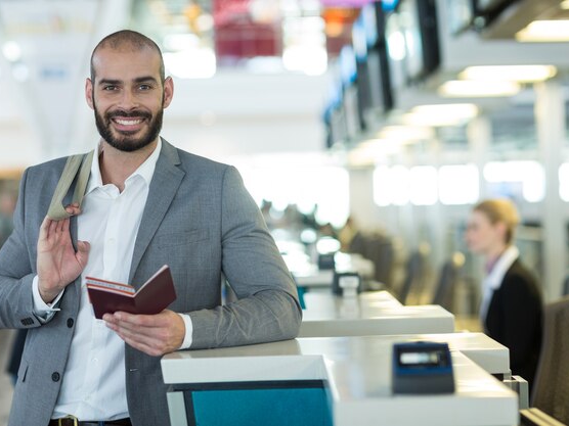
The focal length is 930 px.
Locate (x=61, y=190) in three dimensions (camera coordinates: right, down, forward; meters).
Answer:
(-0.53, -0.05, 2.22)

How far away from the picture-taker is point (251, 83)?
62.9 feet

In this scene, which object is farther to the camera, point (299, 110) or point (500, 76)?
point (299, 110)

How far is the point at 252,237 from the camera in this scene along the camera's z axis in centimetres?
225

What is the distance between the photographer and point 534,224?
12.4m

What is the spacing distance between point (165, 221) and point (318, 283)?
9.06 feet

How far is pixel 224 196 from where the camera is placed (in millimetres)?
2271

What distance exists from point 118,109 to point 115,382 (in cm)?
64

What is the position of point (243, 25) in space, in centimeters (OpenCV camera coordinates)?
(-91, -415, 2046)

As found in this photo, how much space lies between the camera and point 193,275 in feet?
7.31

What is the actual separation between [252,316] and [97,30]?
11.6 m

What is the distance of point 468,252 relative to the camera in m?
11.4

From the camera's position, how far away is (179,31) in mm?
20115

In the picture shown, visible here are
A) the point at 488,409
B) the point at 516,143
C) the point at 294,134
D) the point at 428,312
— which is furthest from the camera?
the point at 294,134

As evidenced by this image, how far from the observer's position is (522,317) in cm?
403

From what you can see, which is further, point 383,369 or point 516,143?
point 516,143

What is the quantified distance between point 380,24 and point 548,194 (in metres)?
1.92

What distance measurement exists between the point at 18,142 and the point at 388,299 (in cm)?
1822

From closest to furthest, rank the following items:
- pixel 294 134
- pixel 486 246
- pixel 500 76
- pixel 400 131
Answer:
pixel 486 246 → pixel 500 76 → pixel 400 131 → pixel 294 134

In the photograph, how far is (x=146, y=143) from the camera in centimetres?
223

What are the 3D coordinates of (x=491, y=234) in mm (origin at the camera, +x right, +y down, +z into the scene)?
(1061, 110, 4755)

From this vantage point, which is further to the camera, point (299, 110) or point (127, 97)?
point (299, 110)

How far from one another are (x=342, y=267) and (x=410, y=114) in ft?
11.9
